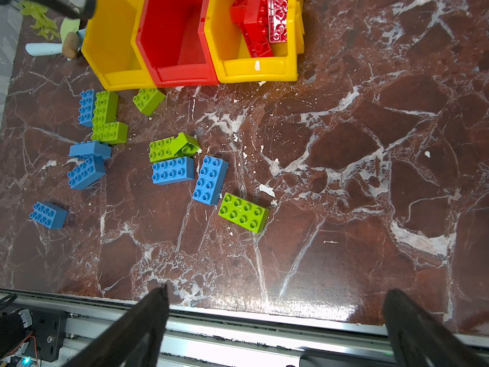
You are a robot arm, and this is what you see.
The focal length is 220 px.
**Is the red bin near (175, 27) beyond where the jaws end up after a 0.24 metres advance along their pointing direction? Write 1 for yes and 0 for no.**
1

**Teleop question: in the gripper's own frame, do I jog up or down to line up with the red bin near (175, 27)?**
up

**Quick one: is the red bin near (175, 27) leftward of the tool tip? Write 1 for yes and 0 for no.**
1

